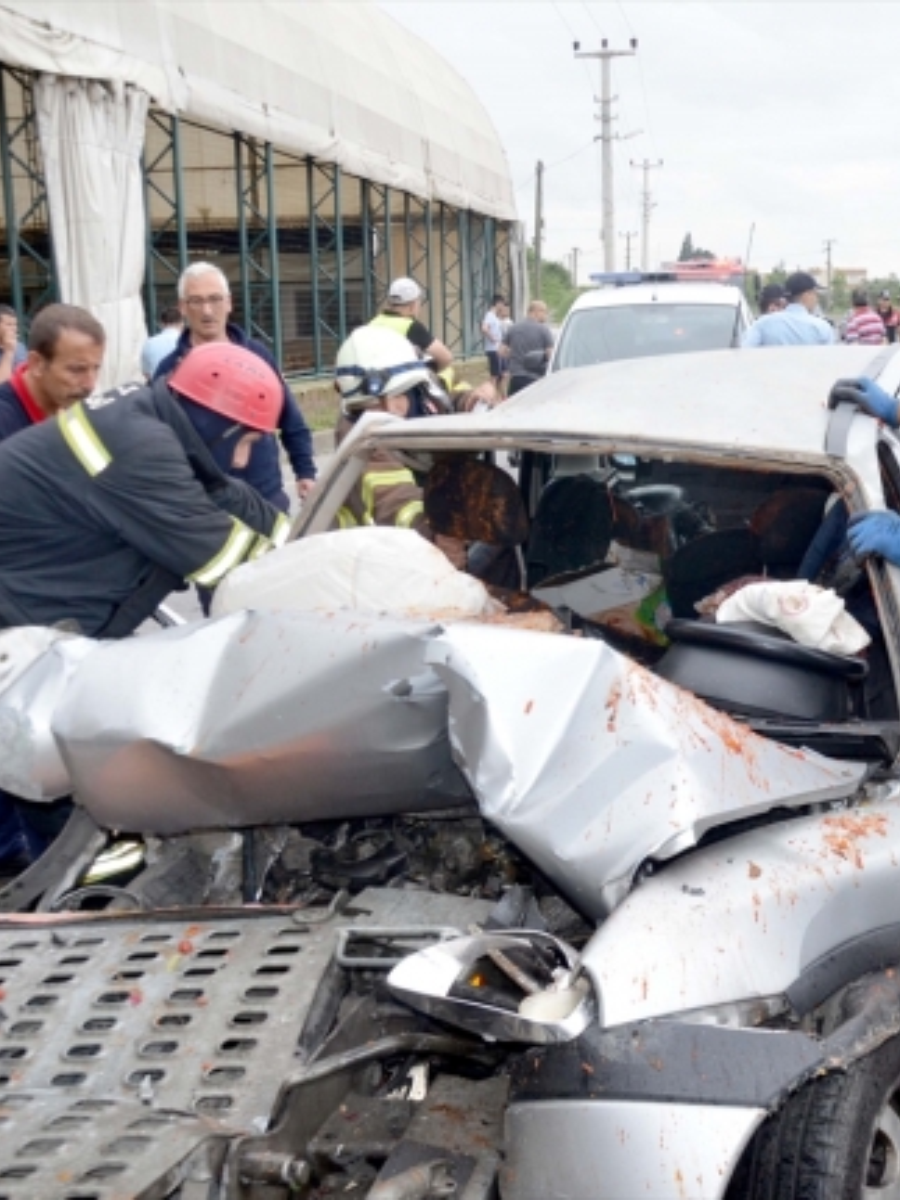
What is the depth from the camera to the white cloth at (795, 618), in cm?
267.2
